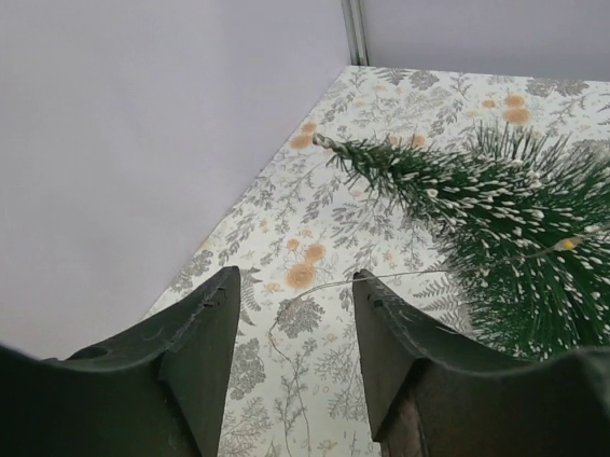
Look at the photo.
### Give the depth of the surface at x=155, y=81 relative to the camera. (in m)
0.505 metres

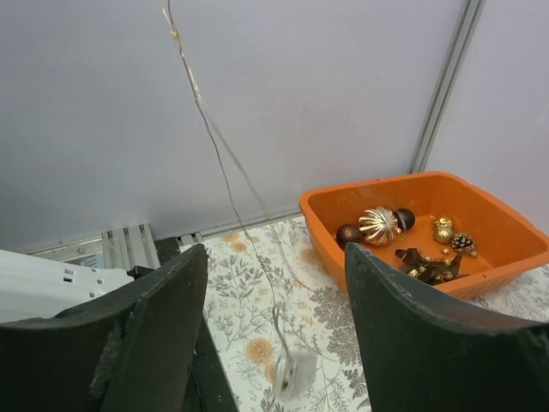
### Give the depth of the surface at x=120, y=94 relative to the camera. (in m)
0.537 metres

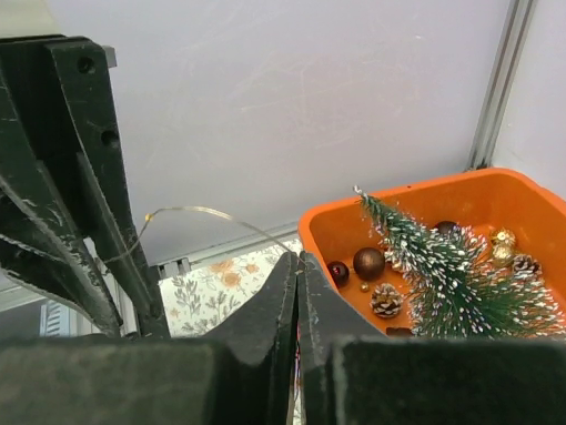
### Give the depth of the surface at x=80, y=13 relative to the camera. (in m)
0.512 metres

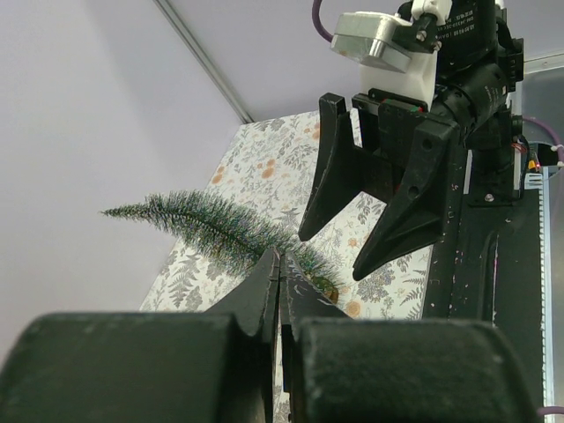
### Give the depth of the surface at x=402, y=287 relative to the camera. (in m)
0.599 metres

